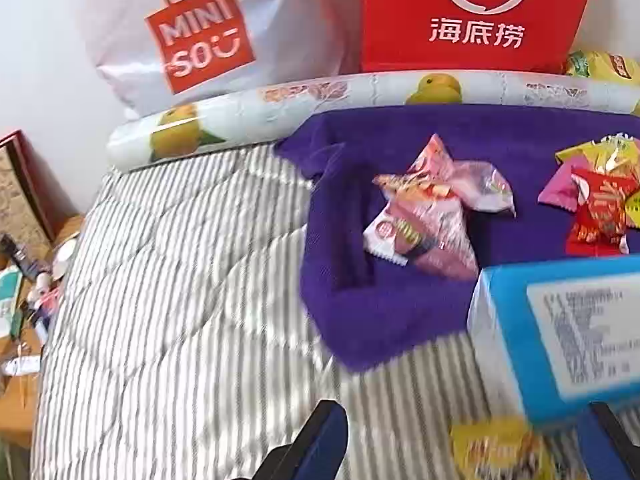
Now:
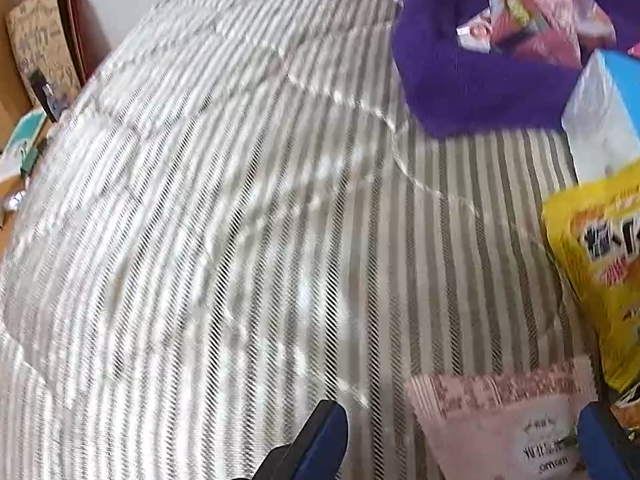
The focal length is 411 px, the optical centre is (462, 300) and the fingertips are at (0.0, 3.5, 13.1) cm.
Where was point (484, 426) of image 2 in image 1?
out of view
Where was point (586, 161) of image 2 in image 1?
[487, 374]
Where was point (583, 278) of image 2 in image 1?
out of view
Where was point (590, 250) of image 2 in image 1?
out of view
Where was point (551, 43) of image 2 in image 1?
[444, 256]
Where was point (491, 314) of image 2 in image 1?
out of view
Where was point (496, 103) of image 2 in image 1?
[402, 330]
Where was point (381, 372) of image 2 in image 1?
out of view
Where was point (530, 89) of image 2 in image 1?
[431, 309]
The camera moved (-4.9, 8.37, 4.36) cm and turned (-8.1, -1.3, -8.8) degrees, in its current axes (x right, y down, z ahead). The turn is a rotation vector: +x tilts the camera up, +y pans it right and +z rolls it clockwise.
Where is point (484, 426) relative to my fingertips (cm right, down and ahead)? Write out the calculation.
In image 1: out of view, so can't triangulate
Estimated depth ≈ 12.8 cm
Right of the camera ≈ 0.7 cm
Down from the camera ≈ 4.1 cm
Offset = (right, down, depth) − fingertips = (0.7, 4.1, 12.8) − (0.0, 3.5, 13.1) = (0.7, 0.6, -0.3) cm
If I closed now, would that point be between the fingertips? yes
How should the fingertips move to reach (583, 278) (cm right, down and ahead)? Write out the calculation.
In image 1: out of view, so can't triangulate
Estimated depth ≈ 16.4 cm
Right of the camera ≈ 5.0 cm
Down from the camera ≈ -0.9 cm
Offset = (right, down, depth) − fingertips = (5.0, -0.9, 16.4) − (0.0, 3.5, 13.1) = (5.0, -4.4, 3.3) cm
If I closed now, would that point be between the fingertips? no
